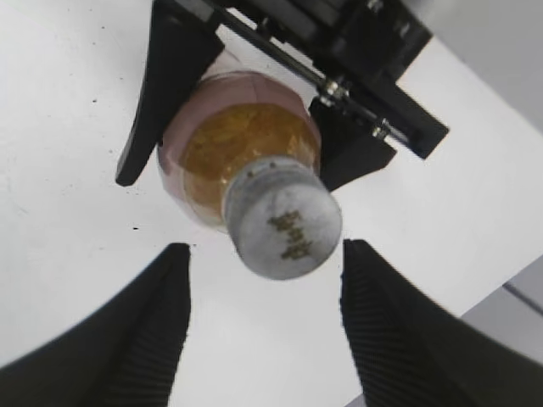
(1) How far across, left or right, is the cap near (284, 223) from the jaws?
Solution: 0.3 cm to the right
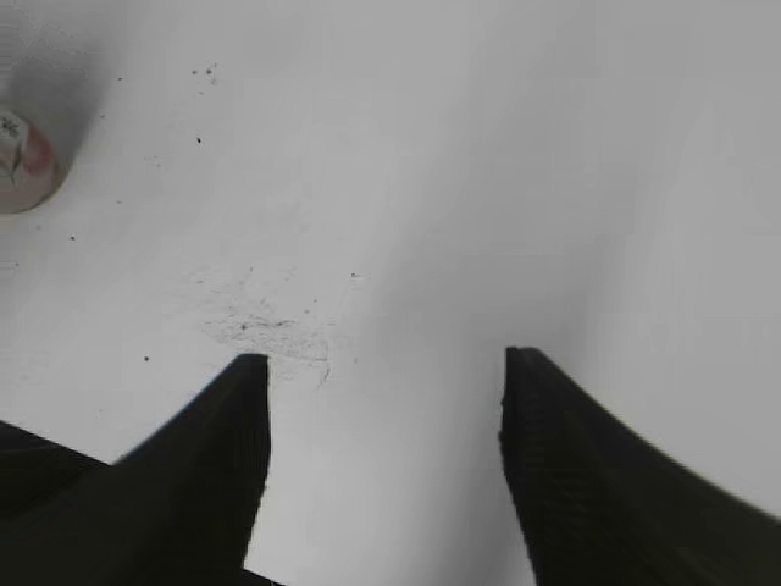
(2) How far across, left or right, is the bottle near (18, 165) from the jaws?
A) 21.3 cm to the right B) 21.3 cm to the left
Solution: B) 21.3 cm to the left
